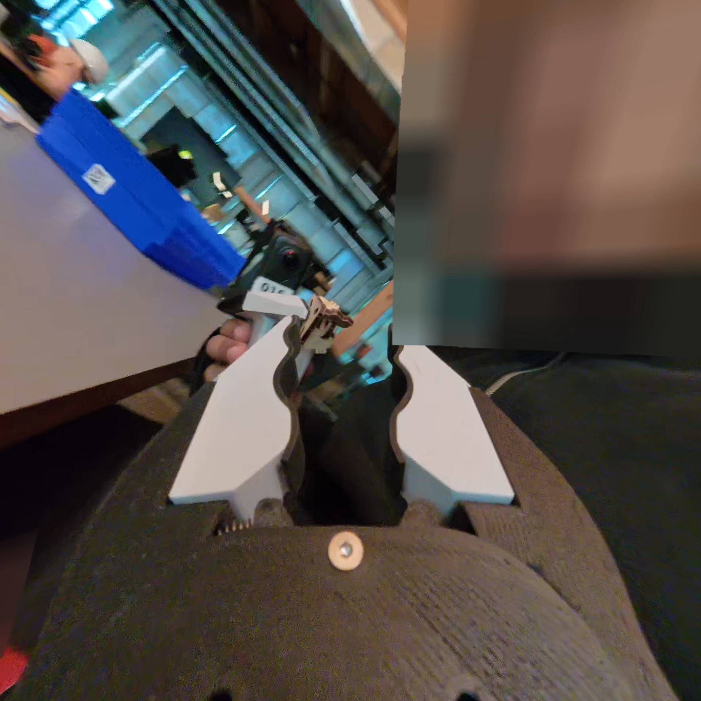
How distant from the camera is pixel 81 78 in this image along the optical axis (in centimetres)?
201.0

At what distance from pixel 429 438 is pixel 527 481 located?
0.88 inches

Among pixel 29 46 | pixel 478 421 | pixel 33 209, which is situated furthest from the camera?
pixel 29 46

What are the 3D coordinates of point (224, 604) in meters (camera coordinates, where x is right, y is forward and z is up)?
(-0.019, 0.044, -0.038)

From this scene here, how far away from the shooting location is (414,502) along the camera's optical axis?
0.061 meters

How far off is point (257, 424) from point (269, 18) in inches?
228.66

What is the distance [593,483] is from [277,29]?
5815mm

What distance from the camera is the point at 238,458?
0.070 m

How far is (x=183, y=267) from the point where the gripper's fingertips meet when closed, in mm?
468

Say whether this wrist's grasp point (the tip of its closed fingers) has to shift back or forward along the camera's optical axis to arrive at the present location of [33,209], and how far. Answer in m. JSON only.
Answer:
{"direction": "forward", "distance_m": 0.112}

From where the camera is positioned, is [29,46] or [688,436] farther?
[29,46]

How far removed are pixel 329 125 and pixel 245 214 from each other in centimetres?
391.3

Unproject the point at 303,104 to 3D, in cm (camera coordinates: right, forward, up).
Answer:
(-71.9, 447.1, 373.3)

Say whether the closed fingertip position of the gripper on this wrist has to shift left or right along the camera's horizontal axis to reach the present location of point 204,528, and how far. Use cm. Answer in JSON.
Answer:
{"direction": "left", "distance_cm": 2.8}

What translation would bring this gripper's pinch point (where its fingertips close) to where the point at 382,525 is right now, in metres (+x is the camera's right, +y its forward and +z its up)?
(0.018, 0.014, -0.113)

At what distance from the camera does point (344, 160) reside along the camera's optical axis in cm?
457.7

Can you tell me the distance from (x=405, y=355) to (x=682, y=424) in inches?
6.59

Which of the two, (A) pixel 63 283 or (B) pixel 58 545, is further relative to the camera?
(A) pixel 63 283

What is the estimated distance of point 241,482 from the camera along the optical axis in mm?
64

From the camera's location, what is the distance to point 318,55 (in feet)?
12.104

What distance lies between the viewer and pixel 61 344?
0.528 ft

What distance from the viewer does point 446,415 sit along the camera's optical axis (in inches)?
3.21

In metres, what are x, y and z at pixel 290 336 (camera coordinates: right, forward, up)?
(-0.025, 0.123, 0.006)

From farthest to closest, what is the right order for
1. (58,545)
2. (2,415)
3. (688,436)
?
(58,545) → (688,436) → (2,415)

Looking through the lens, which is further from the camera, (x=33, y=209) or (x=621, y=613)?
(x=33, y=209)

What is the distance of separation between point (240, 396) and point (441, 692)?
7.4 centimetres

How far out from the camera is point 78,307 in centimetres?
20.2
